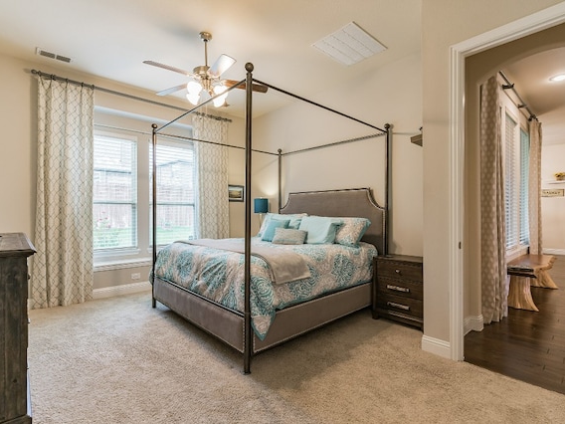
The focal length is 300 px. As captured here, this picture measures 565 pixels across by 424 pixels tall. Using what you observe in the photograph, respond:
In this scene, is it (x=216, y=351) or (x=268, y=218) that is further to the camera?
(x=268, y=218)

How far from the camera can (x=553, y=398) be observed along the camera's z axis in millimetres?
1812

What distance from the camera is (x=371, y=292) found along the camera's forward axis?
11.2 ft

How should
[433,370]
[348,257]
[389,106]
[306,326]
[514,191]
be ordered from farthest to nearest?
[514,191] > [389,106] > [348,257] > [306,326] > [433,370]

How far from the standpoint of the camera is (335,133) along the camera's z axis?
4.42 metres

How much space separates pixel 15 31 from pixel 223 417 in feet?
13.1

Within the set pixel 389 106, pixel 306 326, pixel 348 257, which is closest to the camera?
pixel 306 326

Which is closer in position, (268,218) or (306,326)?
(306,326)

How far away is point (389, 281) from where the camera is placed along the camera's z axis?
10.4ft

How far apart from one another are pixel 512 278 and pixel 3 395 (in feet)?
15.3

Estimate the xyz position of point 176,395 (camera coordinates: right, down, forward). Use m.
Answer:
(-0.67, 1.16, 1.92)

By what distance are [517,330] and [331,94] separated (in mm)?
3616

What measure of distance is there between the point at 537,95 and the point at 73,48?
6151 mm

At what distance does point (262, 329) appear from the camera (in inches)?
87.6

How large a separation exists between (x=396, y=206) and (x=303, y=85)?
216 centimetres

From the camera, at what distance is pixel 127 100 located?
173 inches

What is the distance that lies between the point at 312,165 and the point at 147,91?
8.99 ft

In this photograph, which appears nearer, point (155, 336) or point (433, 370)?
point (433, 370)

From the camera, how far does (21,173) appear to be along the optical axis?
11.9 ft

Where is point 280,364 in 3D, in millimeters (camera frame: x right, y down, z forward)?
(-19, 1163, 2305)

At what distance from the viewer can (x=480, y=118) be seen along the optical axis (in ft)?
9.72

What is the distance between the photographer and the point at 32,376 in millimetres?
2146

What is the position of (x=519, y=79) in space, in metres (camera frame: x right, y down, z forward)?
(3.06, -1.71, 3.89)
